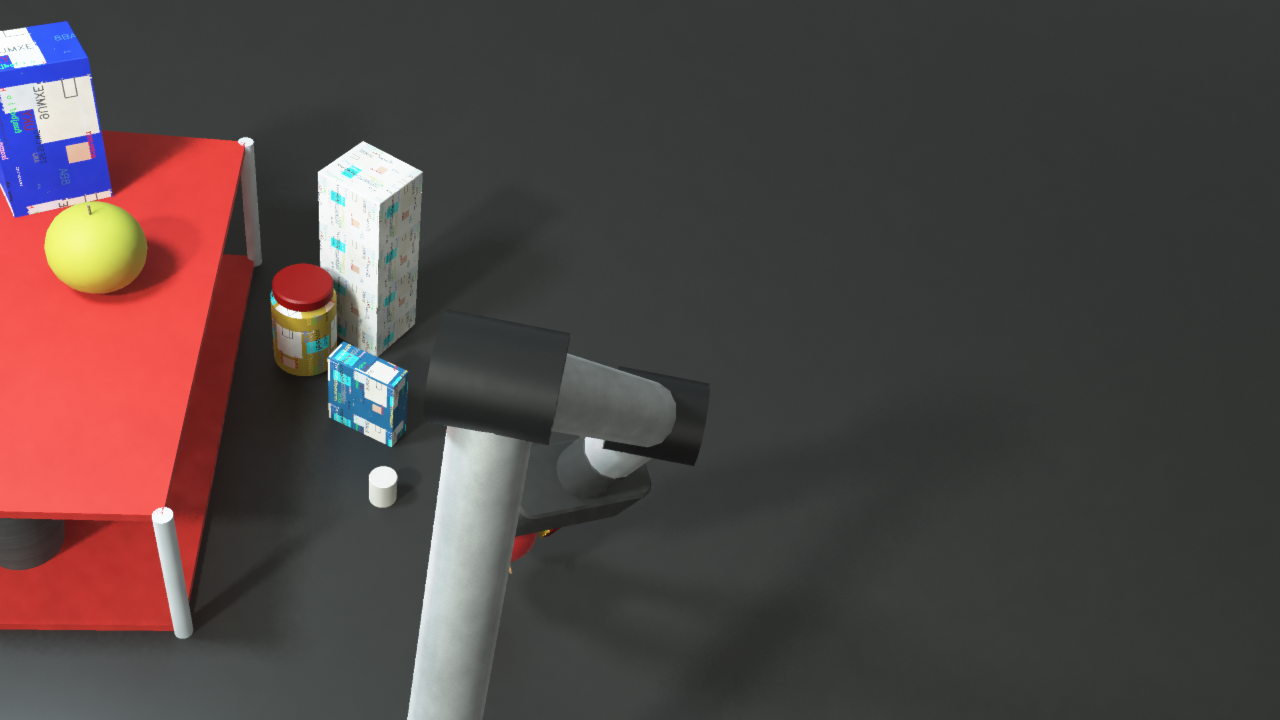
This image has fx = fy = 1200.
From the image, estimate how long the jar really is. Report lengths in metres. 0.12 m
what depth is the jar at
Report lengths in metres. 1.21 m
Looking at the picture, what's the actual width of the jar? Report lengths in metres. 0.06 m
